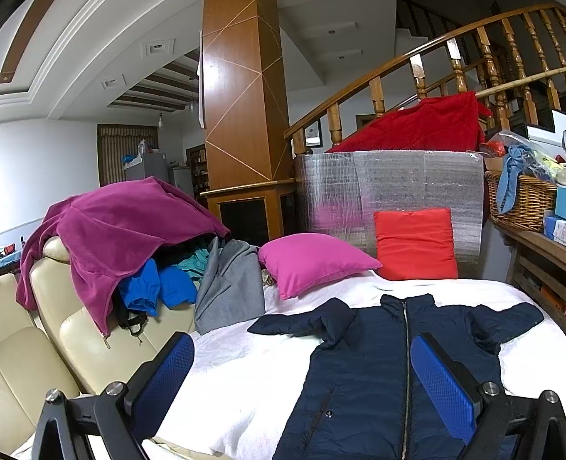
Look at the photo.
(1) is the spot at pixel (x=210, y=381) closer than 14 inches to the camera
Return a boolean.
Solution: False
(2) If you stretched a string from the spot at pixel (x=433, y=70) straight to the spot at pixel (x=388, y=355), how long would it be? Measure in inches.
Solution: Approximately 139.3 inches.
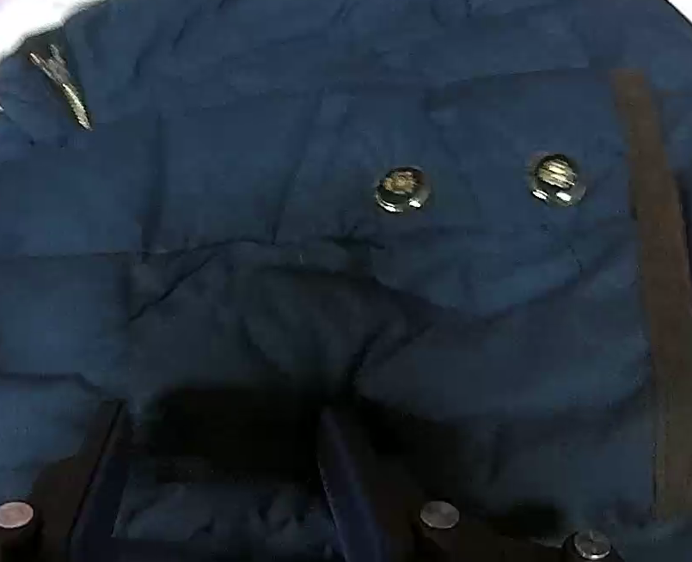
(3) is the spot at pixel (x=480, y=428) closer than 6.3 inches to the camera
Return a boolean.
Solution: True
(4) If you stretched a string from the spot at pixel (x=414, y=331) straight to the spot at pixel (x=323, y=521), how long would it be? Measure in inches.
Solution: Approximately 2.1 inches.
